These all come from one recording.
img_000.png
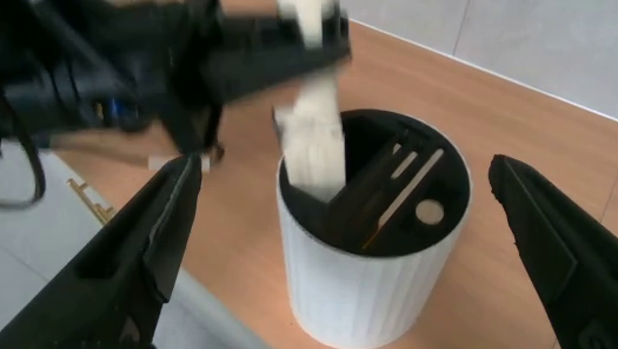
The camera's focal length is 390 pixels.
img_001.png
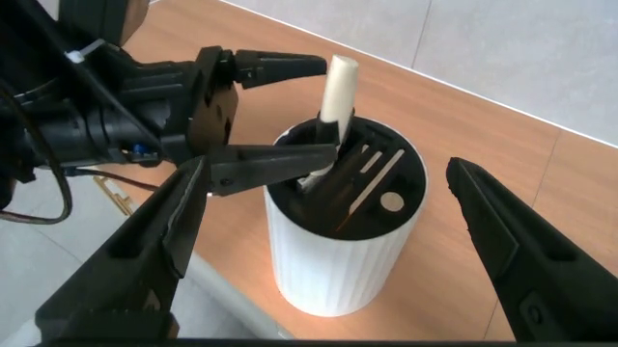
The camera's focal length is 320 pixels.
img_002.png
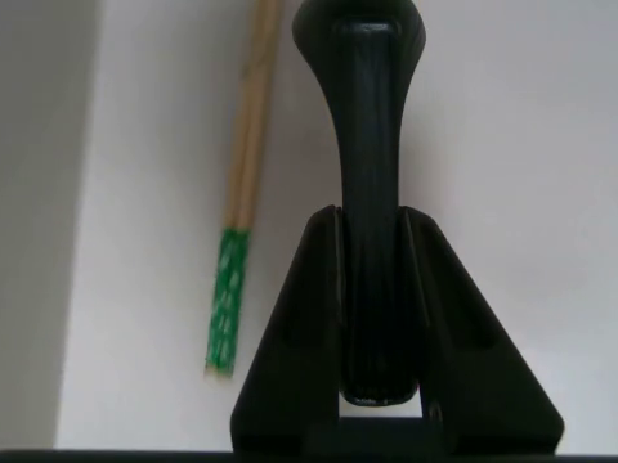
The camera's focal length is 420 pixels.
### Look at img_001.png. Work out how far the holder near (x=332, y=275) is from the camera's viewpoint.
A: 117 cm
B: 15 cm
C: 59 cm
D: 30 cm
D

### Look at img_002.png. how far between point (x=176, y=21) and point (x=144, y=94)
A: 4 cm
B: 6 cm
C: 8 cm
A

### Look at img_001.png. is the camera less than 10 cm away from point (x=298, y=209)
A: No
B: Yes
A

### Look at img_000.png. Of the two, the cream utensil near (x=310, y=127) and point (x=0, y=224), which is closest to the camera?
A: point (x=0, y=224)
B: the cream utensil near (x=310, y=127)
B

